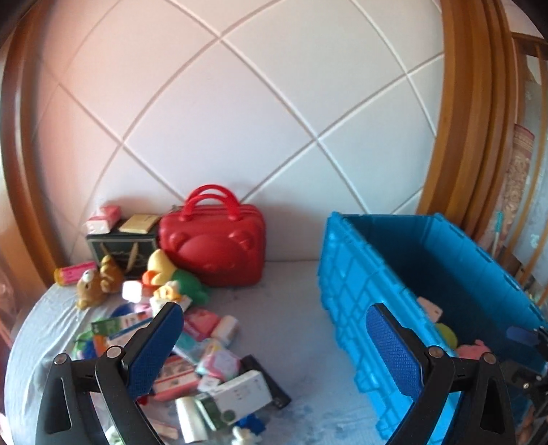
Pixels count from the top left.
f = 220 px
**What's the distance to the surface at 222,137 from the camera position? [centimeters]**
60.4 centimeters

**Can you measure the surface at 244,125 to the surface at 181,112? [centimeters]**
19.1 centimeters

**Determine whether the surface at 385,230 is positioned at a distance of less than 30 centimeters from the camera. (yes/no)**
No

